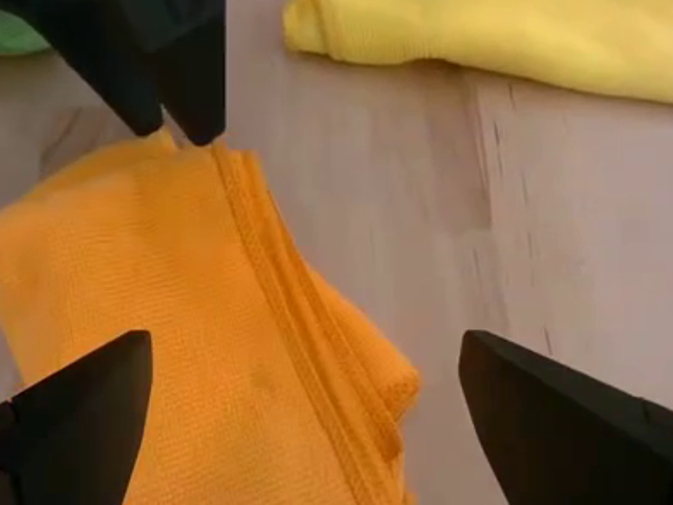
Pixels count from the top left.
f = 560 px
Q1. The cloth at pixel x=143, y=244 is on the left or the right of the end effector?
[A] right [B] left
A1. [B] left

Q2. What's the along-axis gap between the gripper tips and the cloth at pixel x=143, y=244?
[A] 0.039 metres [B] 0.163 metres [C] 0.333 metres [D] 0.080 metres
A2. [D] 0.080 metres

